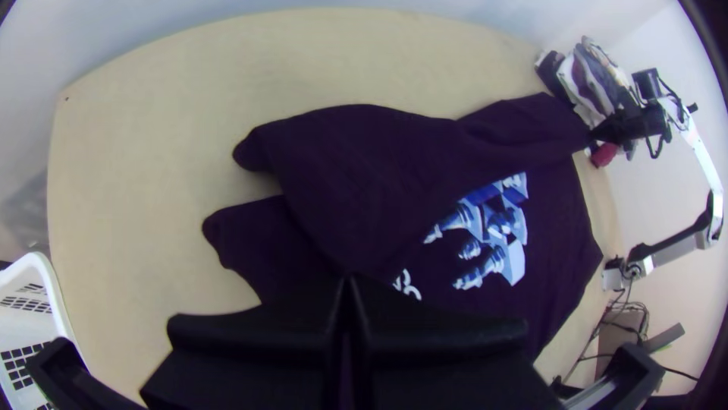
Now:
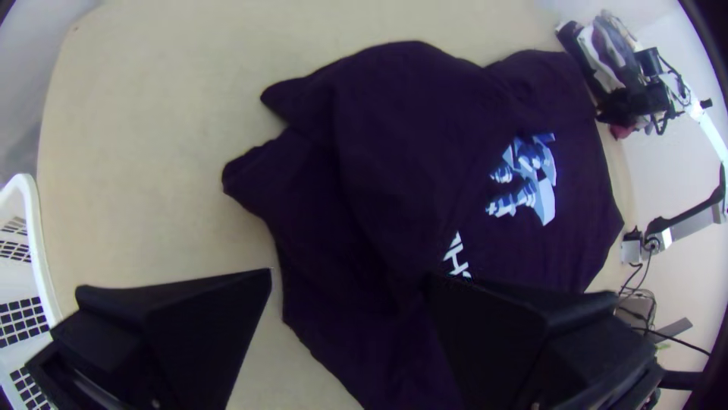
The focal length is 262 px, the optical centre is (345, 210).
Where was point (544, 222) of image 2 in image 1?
[512, 283]
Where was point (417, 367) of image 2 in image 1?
out of view
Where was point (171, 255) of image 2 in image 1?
hidden
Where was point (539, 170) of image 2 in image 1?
[509, 234]
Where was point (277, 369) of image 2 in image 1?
out of view
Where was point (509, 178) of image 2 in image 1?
[476, 252]
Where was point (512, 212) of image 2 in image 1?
[478, 282]
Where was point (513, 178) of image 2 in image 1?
[480, 251]
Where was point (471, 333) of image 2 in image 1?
on the gripper
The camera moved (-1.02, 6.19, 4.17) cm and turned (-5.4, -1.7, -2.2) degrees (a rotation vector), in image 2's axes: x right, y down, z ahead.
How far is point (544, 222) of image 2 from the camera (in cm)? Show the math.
Same point in image 1: (512, 283)
Lens distortion: too large to triangulate
Depth ≈ 24.3 cm
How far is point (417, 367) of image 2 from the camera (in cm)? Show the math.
Same point in image 1: out of view, so can't triangulate
Depth ≈ 16.8 cm
